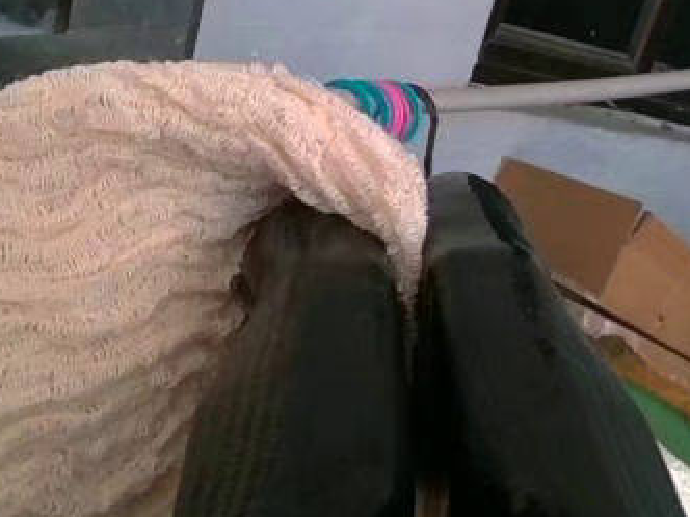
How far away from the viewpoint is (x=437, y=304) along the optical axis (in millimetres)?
72

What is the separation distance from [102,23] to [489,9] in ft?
1.641

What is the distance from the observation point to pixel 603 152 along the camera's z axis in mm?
1012

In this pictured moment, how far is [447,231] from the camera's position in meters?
0.078

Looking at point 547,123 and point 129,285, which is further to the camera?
point 547,123

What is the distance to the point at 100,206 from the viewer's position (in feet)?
0.288

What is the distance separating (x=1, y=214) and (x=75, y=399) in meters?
0.021

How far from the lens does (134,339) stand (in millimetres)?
90

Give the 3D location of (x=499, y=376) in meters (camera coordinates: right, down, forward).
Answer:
(0.012, 0.009, 0.066)

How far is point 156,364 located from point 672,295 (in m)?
0.860

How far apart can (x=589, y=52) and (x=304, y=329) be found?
943mm

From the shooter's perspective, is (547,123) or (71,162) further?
(547,123)

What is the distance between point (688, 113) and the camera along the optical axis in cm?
108.4

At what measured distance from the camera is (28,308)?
88 millimetres

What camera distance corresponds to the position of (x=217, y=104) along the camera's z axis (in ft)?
0.269

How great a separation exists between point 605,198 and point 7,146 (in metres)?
0.804

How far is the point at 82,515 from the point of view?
0.295 feet

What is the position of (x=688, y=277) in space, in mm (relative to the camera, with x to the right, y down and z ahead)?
(355, 18, 883)

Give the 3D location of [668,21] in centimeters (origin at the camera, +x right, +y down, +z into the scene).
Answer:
(38.9, -28.5, 99.3)
